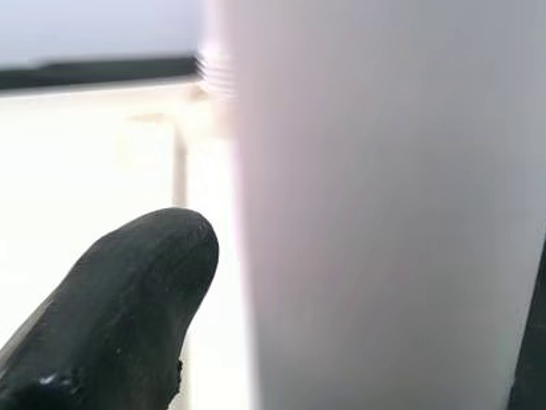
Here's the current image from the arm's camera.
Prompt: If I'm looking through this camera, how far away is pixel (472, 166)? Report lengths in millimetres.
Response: 64 millimetres

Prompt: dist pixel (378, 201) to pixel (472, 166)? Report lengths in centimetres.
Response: 1.3 centimetres

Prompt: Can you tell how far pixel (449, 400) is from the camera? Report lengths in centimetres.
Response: 7.9 centimetres

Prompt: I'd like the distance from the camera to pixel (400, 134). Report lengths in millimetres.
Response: 60 millimetres

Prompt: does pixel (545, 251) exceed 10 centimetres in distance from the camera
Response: no

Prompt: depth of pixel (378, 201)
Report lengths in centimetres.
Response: 6.3 centimetres

